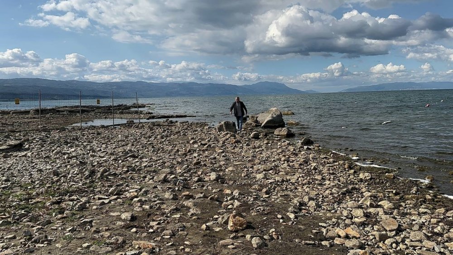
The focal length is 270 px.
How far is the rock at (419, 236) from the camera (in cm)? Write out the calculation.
Opposite edges: (409, 237), (426, 235)
Physical size ~ 36.9 cm
Size in the image = sqrt((426 - 409)**2 + (237 - 235)**2) = 17 px
Depth = focal length * physical size / size in the image = 270 * 36.9 / 17 = 586.1 cm
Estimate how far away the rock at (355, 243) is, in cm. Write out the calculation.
Opposite edges: (344, 244), (363, 244)
Physical size ~ 37.5 cm
Size in the image = 363 - 344 = 19 px
Depth = focal length * physical size / size in the image = 270 * 37.5 / 19 = 532.9 cm
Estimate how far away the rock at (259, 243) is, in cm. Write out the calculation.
Opposite edges: (251, 242), (265, 243)
Physical size ~ 28.0 cm
Size in the image = sqrt((265 - 251)**2 + (243 - 242)**2) = 14 px
Depth = focal length * physical size / size in the image = 270 * 28.0 / 14 = 540.0 cm
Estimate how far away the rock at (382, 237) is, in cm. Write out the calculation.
Opposite edges: (374, 236), (389, 236)
Physical size ~ 30.0 cm
Size in the image = 389 - 374 = 15 px
Depth = focal length * physical size / size in the image = 270 * 30.0 / 15 = 540.0 cm
